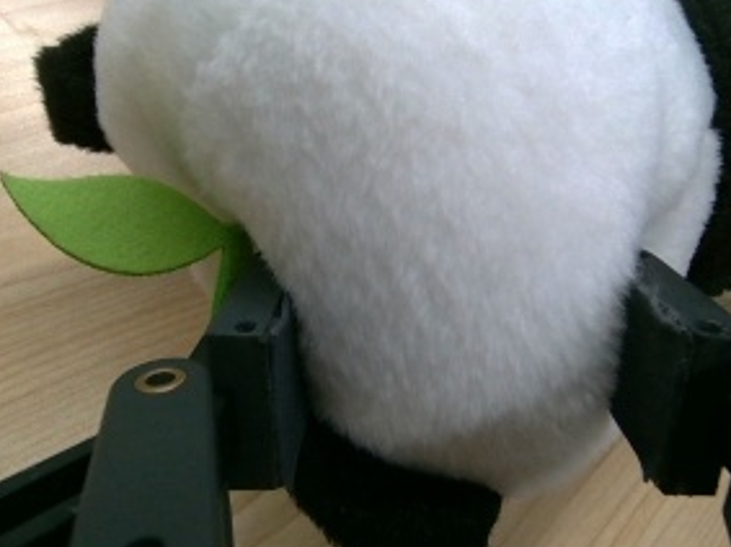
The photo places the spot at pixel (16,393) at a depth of 13.8 centimeters.
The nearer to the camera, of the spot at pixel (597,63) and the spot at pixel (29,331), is the spot at pixel (597,63).
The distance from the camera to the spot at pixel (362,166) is 7.4 centimeters.
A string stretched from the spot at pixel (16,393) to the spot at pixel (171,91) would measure 9.2 centimeters.
